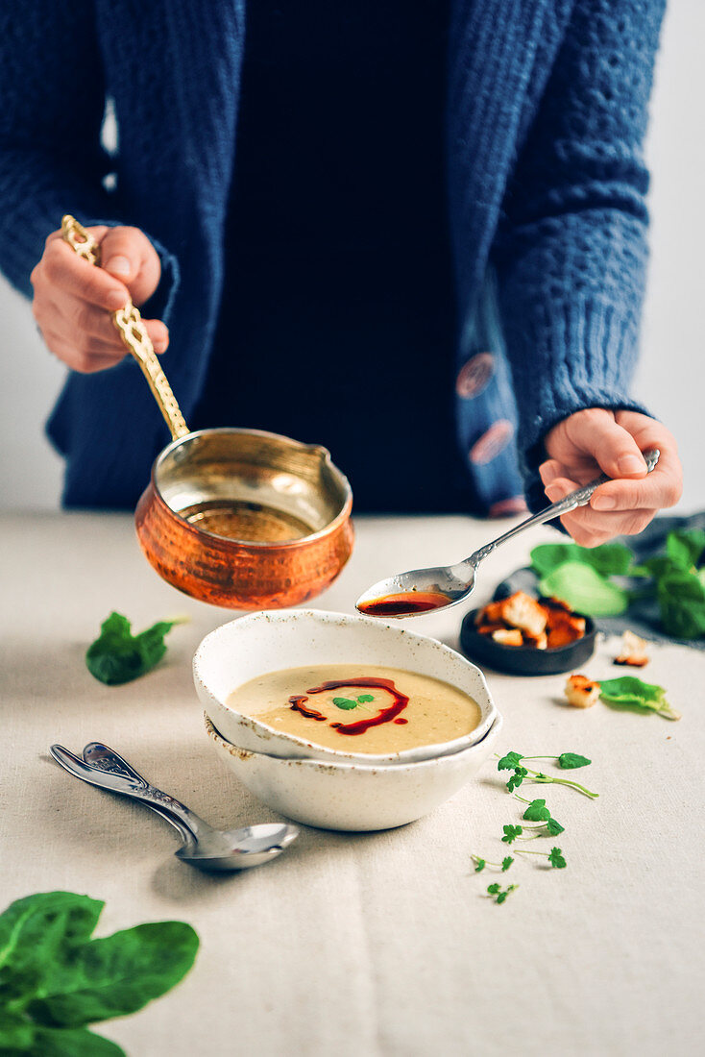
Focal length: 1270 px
Prompt: I'm curious how wide the copper saucepan is. Report lengths in cm. A rough figure will do. Tell me briefly.
Response: Width-wise, the copper saucepan comes in at 12 centimetres.

Prompt: From the image, estimate how long the silver spoon at (463, 573) really is. Report lengths in cm. A rough figure will do. Tell me briefly.
Response: Lengthwise, the silver spoon at (463, 573) comes in at around 19 centimetres.

Prompt: what depth is the silver spoon at (463, 573) at
Report lengths in cm. A rough figure will do. Tell me briefly.
Response: The camera is separated from the silver spoon at (463, 573) by 73 centimetres.

Prompt: How long is the speckled ceramic bowl at (323, 647) from one end to the other (cm)? A rough figure will do. Tell me briefly.
Response: The longest side of the speckled ceramic bowl at (323, 647) is approximately 16 centimetres.

